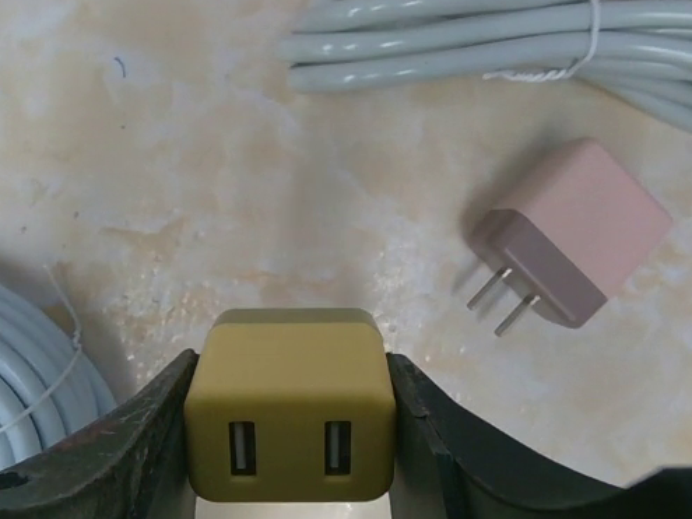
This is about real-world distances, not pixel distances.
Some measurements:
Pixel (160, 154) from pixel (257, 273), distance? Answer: about 5.0 cm
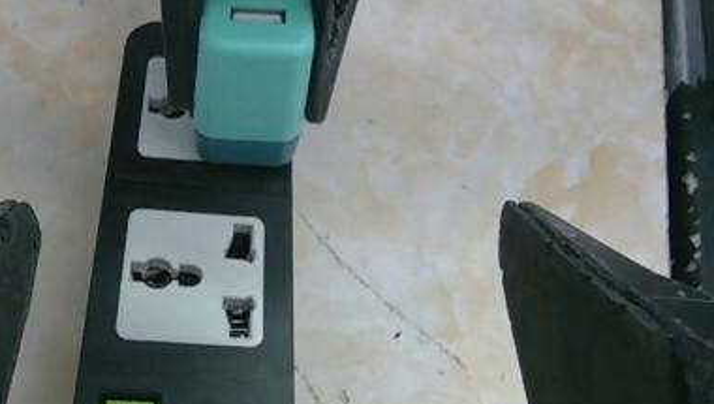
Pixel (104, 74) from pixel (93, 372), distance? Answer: about 13.1 cm
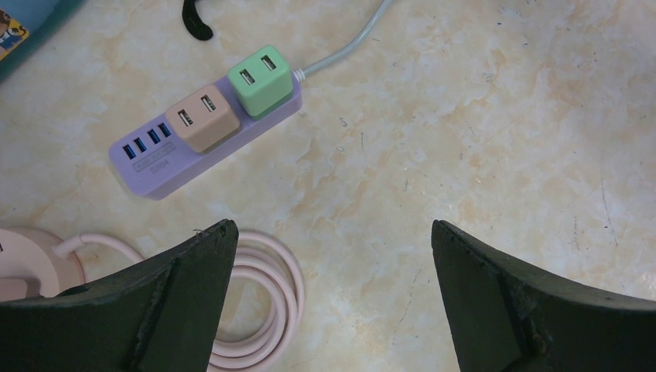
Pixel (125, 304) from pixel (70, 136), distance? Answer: about 29.1 cm
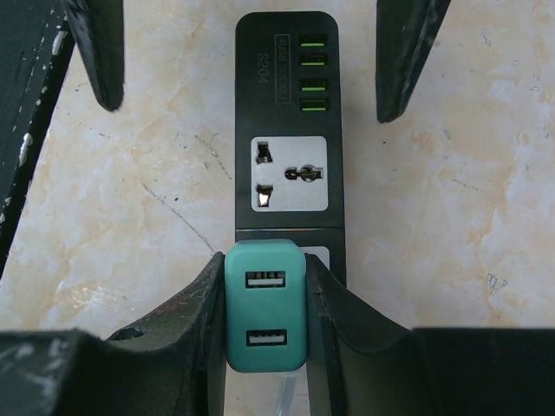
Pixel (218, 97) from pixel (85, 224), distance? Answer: about 10.3 cm
